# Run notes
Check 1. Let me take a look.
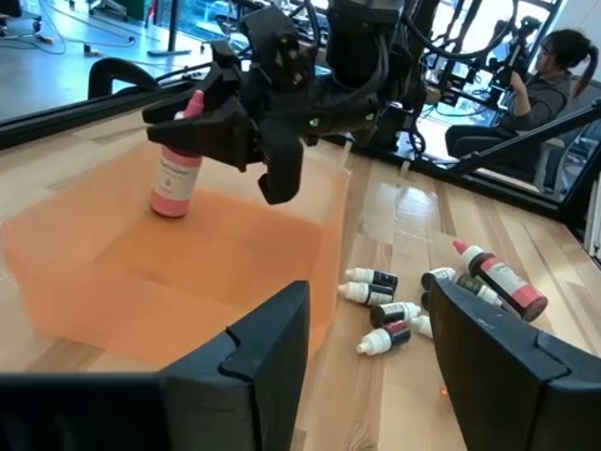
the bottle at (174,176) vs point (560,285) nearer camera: the bottle at (174,176)
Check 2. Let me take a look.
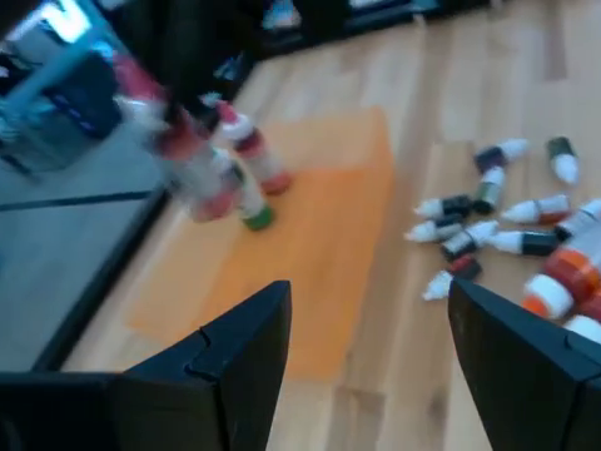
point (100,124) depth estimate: 319.8 centimeters
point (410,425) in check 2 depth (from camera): 26.0 centimeters
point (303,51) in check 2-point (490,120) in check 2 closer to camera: point (490,120) in check 2
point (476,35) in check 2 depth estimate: 52.0 centimeters
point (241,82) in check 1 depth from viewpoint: 35.8 centimeters
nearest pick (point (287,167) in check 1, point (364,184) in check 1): point (287,167) in check 1
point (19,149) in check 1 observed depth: 43.0 centimeters
